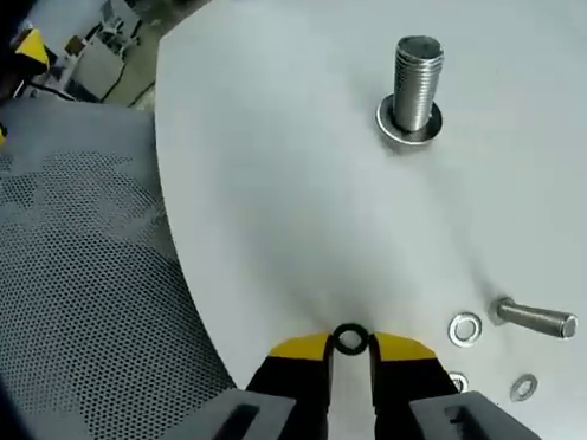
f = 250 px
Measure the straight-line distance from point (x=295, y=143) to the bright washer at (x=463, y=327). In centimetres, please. 14.1 centimetres
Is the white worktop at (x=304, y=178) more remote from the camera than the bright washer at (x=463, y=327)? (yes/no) Yes
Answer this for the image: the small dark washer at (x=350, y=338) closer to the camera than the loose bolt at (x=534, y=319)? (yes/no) No
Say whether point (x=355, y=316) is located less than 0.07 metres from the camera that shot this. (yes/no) No
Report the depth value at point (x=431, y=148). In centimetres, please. 12.0 centimetres
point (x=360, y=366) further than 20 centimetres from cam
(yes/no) No
